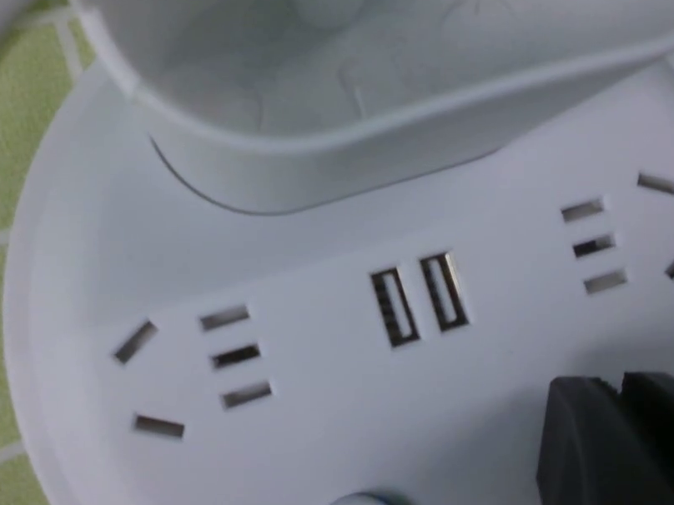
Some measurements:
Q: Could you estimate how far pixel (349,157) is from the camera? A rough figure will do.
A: 8 centimeters.
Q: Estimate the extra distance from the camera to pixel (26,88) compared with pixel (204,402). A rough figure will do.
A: 3 centimeters.
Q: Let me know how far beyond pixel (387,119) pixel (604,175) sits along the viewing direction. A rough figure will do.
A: 6 centimeters.
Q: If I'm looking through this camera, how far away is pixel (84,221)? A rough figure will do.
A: 12 centimeters.
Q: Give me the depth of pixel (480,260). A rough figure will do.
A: 12 centimeters.
